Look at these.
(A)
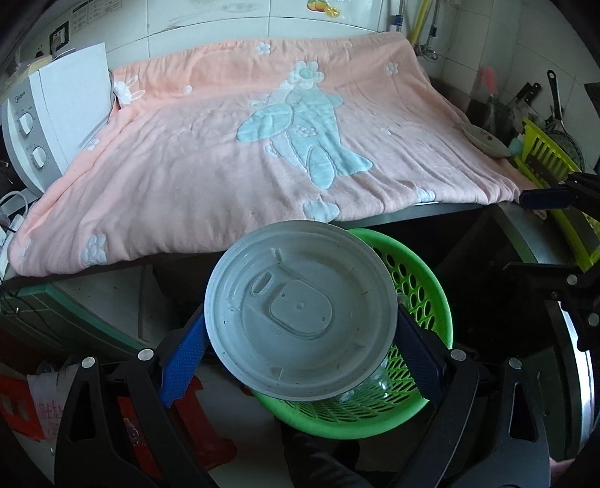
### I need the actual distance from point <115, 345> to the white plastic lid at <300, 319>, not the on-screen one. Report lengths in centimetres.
Roughly 57.0 cm

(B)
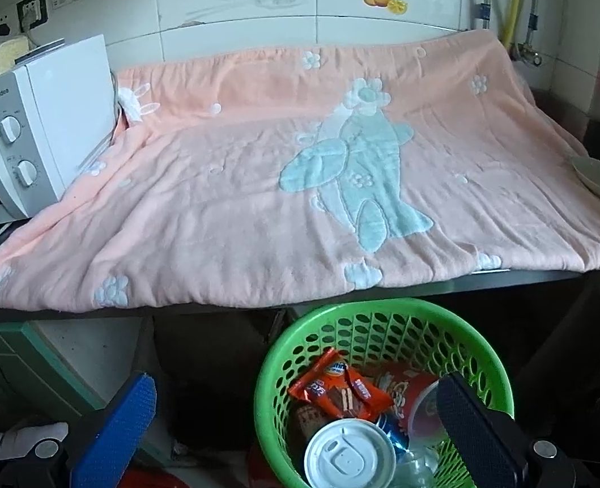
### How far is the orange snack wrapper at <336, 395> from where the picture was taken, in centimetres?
Roughly 36.3 cm

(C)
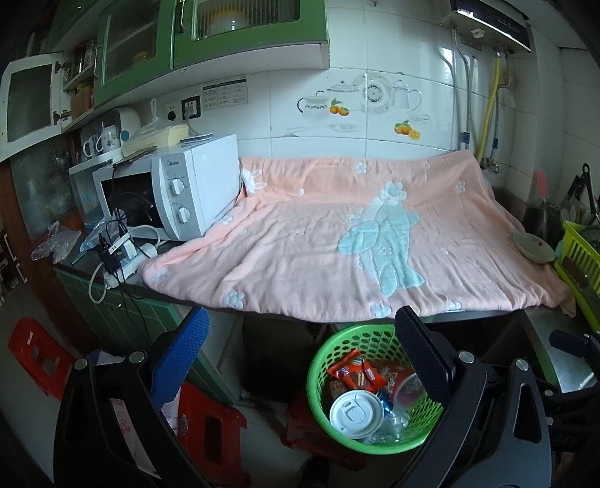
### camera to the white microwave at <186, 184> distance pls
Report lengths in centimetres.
Roughly 47.1 cm

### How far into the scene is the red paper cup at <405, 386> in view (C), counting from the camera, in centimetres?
Roughly 33.9 cm

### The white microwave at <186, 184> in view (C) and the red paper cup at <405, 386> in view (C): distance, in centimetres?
Roughly 62.1 cm

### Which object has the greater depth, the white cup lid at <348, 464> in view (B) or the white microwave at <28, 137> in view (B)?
The white microwave

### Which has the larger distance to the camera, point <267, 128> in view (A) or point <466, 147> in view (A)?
Point <466, 147> in view (A)

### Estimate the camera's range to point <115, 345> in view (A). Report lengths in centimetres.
Roughly 38.3 cm

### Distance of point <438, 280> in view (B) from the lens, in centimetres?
Roughly 33.4 cm

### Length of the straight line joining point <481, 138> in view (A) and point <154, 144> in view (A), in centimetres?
Roughly 84.1 cm

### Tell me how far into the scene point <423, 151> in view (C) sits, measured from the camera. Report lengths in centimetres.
Roughly 69.0 cm

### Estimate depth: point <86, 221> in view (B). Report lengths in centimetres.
Roughly 42.8 cm

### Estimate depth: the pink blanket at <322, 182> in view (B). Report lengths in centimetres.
Roughly 49.1 cm

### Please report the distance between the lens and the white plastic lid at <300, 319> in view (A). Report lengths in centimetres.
Roughly 11.3 cm

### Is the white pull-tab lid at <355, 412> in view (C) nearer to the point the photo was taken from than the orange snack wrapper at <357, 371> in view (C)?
Yep

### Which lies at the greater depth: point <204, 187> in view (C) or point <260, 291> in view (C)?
Point <204, 187> in view (C)

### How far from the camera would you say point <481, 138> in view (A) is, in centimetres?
Roughly 49.8 cm

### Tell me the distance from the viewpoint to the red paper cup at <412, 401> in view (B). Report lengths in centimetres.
Roughly 34.1 cm

